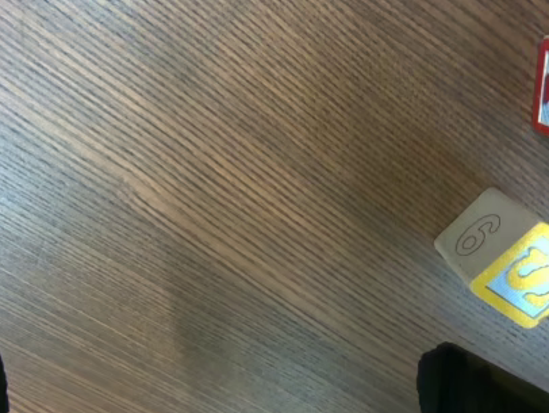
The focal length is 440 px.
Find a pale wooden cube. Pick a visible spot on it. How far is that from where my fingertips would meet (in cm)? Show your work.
Where the fingertips would meet: at (215, 367), depth ~ 9.5 cm
Pale wooden cube: at (521, 266), depth ~ 13.5 cm
Ahead = object depth - fingertip depth = 13.5 - 9.5 = 4.0 cm
Right of the fingertips ~ 9.4 cm
Down from the fingertips ~ -1.7 cm
Straight-line distance = sqrt(ahead**2 + right**2 + down**2) = sqrt(4.0**2 + 9.4**2 + (-1.7)**2) = 10.4 cm
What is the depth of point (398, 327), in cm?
18.4
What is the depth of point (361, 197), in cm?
16.2
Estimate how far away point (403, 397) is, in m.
0.20
